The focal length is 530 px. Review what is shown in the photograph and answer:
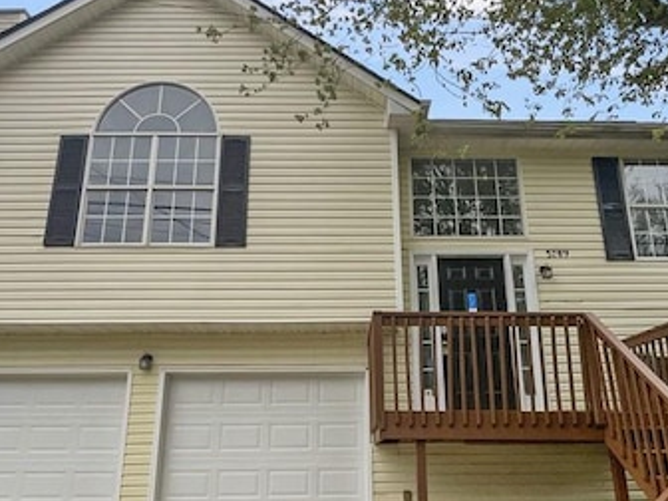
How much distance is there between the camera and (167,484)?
20.1ft

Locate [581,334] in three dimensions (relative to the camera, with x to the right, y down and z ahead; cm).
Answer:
(249, 87, 522)

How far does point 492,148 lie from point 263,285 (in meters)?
3.73

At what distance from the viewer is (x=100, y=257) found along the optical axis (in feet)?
21.7

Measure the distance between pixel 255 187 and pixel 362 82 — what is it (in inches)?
77.2

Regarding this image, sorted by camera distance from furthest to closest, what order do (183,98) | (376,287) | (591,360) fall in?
(183,98) > (376,287) > (591,360)

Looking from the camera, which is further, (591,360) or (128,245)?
(128,245)

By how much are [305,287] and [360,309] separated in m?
0.72

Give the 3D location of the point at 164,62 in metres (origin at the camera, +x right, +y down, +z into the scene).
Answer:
(-2.29, -2.48, 7.69)

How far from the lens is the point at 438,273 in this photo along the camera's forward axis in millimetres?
6957

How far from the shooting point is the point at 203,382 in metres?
6.60

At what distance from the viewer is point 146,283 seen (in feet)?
21.2

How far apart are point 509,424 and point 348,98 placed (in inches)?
184

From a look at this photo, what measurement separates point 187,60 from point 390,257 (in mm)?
3937

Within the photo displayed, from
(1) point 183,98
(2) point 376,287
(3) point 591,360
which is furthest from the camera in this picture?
(1) point 183,98

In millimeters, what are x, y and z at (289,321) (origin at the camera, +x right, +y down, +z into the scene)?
(-520, 868, 6241)

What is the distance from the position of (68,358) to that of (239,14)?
16.9ft

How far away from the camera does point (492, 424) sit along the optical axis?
4.89m

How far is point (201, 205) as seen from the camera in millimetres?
6931

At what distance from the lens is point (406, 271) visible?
6.88 metres

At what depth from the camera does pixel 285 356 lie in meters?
6.55

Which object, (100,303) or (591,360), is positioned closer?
(591,360)
